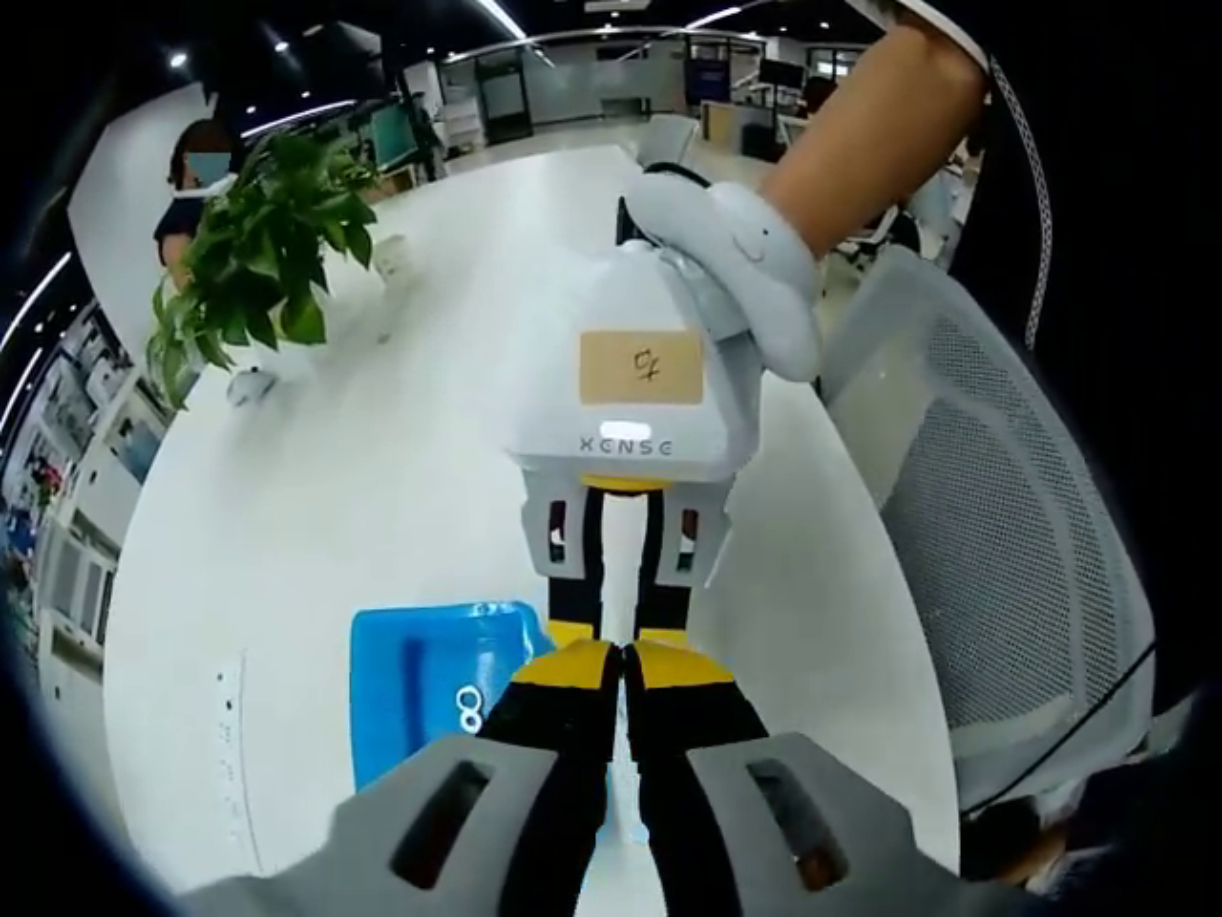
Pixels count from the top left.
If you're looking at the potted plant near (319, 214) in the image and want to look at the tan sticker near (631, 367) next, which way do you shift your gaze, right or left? right
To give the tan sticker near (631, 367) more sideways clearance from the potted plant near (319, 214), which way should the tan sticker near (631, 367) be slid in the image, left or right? right
